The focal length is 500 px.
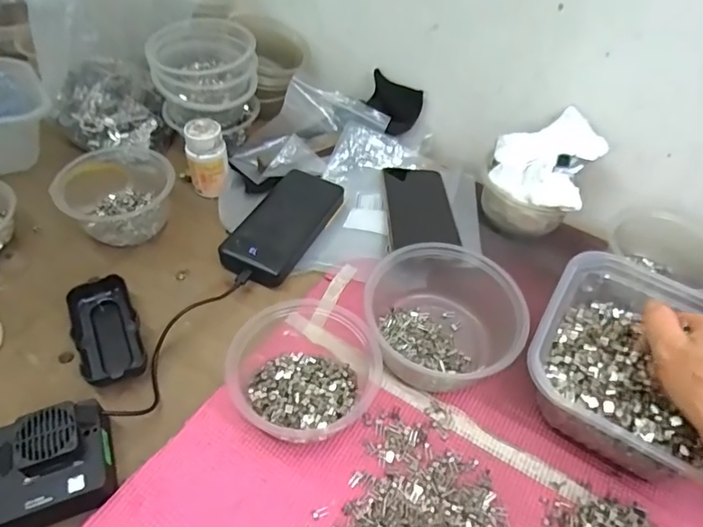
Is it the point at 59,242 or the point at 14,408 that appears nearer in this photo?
the point at 14,408

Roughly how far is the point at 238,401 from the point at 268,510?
81 millimetres

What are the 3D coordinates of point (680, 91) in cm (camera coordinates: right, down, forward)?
(32.5, -17.0, 49.0)

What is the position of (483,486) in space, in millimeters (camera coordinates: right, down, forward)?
(101, 172, 383)

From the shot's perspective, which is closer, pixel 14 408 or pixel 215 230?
pixel 14 408

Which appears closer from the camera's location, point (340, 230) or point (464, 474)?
point (464, 474)

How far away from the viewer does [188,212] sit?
1.858 feet

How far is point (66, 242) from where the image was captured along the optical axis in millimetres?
538

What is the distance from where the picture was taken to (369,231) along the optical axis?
56.6 centimetres

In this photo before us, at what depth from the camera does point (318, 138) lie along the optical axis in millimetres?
647

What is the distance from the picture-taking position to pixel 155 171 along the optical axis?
58.9 centimetres

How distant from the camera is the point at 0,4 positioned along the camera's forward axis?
0.770 metres

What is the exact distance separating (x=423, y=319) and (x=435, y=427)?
0.106 metres

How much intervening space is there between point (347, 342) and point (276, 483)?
133mm

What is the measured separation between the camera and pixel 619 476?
1.298ft

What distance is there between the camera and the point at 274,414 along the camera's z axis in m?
0.389

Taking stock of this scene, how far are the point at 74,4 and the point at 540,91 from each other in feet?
1.690

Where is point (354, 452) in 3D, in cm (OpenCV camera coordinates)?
(0.2, 15.0, 39.6)

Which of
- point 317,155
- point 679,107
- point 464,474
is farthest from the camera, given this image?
point 317,155

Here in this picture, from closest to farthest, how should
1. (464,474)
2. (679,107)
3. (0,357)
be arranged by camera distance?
(464,474) → (0,357) → (679,107)

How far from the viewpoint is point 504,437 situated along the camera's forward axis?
413mm

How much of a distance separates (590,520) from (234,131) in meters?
0.529

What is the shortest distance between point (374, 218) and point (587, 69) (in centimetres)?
27.1
